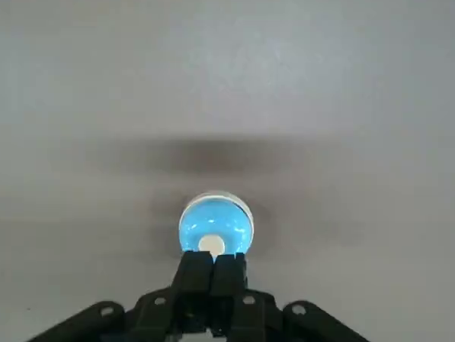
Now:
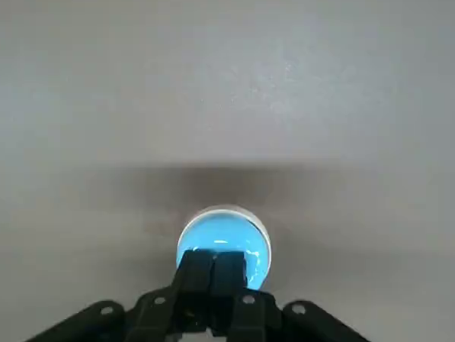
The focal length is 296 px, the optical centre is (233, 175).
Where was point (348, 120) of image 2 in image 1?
[318, 125]
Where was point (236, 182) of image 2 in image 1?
[227, 173]
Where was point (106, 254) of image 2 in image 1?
[120, 230]
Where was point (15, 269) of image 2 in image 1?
[45, 241]
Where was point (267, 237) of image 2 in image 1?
[251, 217]
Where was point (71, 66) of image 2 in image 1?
[89, 75]
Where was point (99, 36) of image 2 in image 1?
[113, 50]
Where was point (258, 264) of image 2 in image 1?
[243, 238]
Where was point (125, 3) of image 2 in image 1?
[135, 22]
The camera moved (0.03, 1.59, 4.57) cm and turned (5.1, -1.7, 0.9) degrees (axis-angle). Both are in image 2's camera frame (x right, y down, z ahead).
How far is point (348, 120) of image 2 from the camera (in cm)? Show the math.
Same point in image 1: (318, 125)
Lens distortion: small
Without the rotation = (318, 125) rotated by (-5.1, 1.7, -0.9) degrees = (326, 150)
Shift in y = 150 - 120 = 30 px
Pixels from centre = 150 - 175 = -25 px
Depth = (focal length * move down - pixels from centre * move ahead) / shift = (296 * 1.59 - (-25) * 4.57) / 30 = (470.64 - (-114.25)) / 30 = 584.89 / 30 = 19.5 cm
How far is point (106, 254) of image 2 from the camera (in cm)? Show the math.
Same point in image 1: (120, 230)
Lens distortion: small
Without the rotation = (120, 230) rotated by (-5.1, 1.7, -0.9) degrees = (129, 259)
Shift in x = 129 - 106 = 23 px
Pixels from centre = 129 - 233 = -104 px
Depth = (focal length * move right - pixels from centre * move ahead) / shift = (296 * 0.03 - (-104) * 4.57) / 23 = (8.88 - (-475.28)) / 23 = 484.16 / 23 = 21.1 cm
